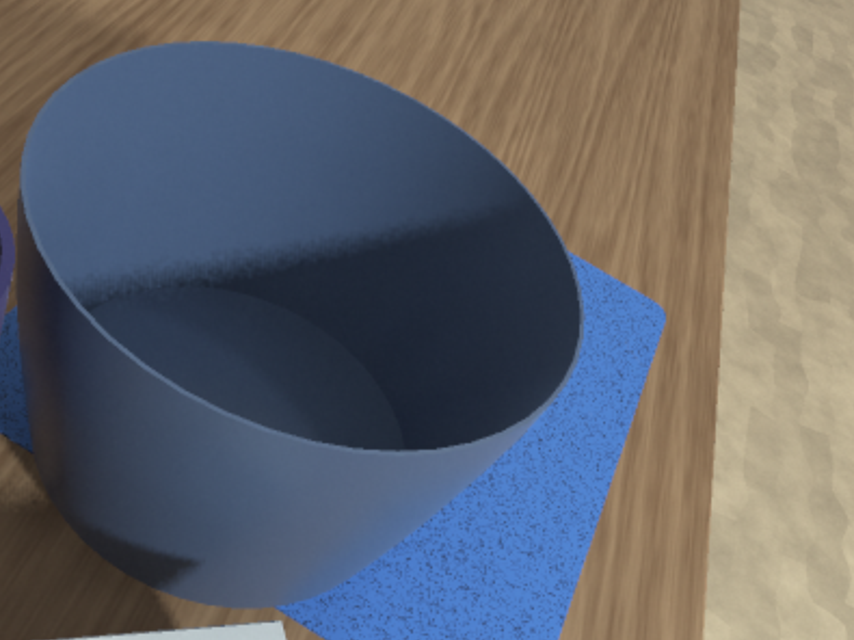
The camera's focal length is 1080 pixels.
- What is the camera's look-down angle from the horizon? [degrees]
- 39°
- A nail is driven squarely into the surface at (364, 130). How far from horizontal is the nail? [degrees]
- 6°
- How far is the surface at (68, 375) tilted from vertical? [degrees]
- 7°
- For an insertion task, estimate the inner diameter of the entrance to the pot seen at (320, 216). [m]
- 0.172 m
